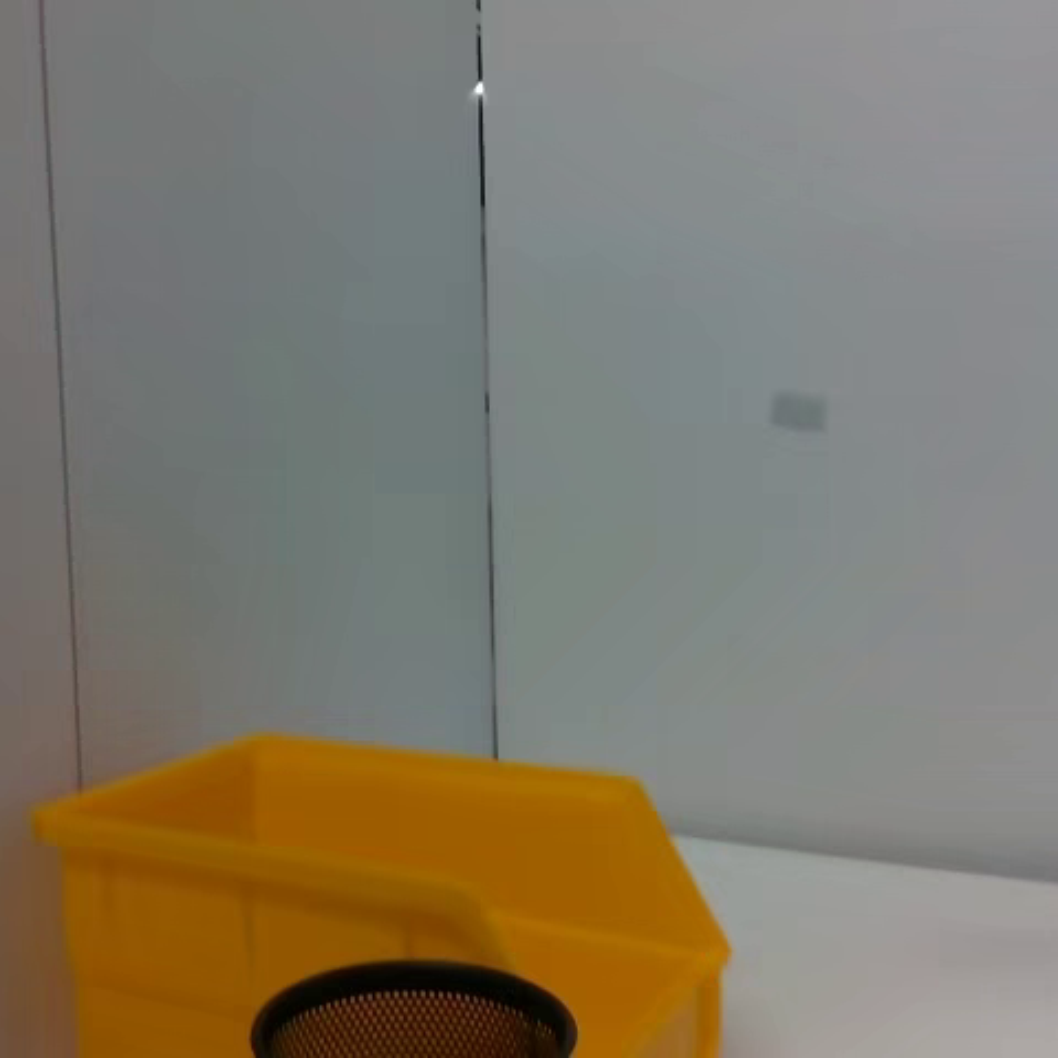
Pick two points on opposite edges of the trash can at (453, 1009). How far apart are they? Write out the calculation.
True size ≈ 8.0 cm
Endpoints: (263, 1009), (567, 1009)
Apparent size = 567 - 263 = 304 px
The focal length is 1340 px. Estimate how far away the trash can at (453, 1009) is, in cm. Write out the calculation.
Depth = focal length × true size / apparent size = 1340 × 8.0 / 304 = 35.3 cm
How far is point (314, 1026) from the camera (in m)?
0.375
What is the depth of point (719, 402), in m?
0.813
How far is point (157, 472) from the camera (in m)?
0.587
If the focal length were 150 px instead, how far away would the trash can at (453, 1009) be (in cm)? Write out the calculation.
Depth = focal length × true size / apparent size = 150 × 8.0 / 304 = 3.9 cm
